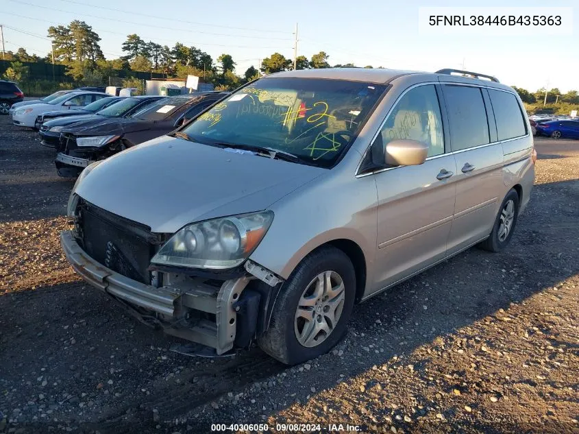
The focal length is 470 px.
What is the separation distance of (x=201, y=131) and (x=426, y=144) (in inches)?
72.1

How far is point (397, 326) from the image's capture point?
3783mm

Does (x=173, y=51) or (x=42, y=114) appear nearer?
(x=42, y=114)

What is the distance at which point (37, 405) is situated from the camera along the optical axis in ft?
8.63

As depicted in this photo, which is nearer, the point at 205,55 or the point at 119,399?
the point at 119,399

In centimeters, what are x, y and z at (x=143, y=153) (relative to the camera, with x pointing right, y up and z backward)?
(-110, 48, -355)

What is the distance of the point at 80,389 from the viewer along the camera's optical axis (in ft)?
9.12

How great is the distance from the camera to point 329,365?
3.16 m

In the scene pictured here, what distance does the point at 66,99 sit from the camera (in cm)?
1697

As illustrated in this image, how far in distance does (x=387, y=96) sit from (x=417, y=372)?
199cm

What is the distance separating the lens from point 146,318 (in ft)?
9.05

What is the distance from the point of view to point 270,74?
4.52m

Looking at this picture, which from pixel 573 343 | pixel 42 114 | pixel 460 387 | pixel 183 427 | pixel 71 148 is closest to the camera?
pixel 183 427

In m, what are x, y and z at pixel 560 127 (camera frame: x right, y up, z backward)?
(16.44, 5.44, -28.53)

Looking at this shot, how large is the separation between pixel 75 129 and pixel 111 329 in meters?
5.25

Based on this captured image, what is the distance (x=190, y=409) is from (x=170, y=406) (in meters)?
0.12

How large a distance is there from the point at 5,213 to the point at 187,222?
4702 mm

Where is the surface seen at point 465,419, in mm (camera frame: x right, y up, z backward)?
(1028, -1183, -2748)

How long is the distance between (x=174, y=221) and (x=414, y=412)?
179 centimetres

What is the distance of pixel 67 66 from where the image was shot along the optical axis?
178 feet

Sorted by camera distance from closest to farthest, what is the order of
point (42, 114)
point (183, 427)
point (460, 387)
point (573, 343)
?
1. point (183, 427)
2. point (460, 387)
3. point (573, 343)
4. point (42, 114)

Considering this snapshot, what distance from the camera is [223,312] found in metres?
2.50

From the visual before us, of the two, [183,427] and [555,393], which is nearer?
[183,427]
